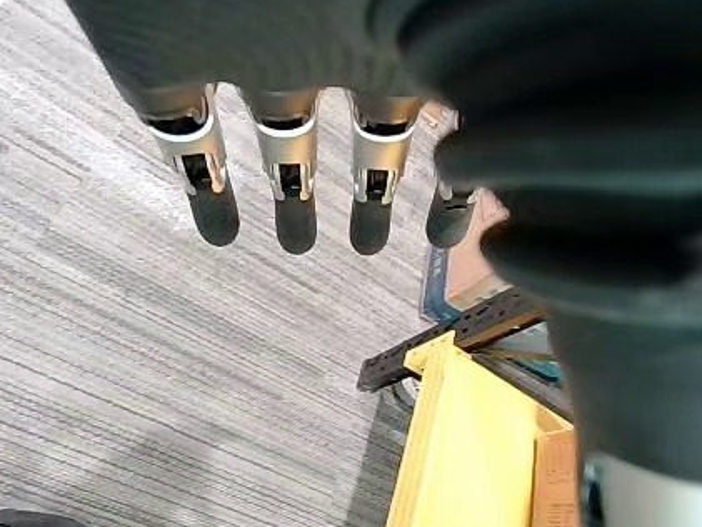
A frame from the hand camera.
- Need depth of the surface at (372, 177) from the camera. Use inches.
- around 6.3 inches
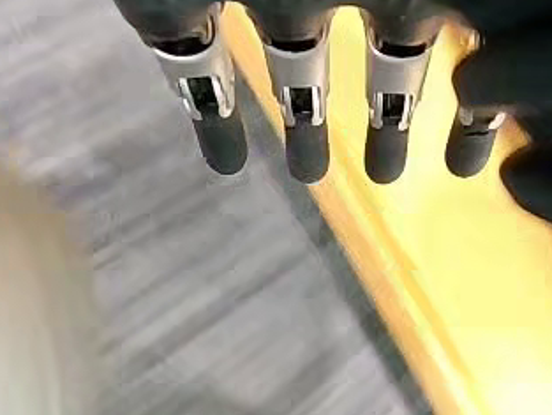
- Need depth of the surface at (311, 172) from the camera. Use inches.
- around 7.6 inches
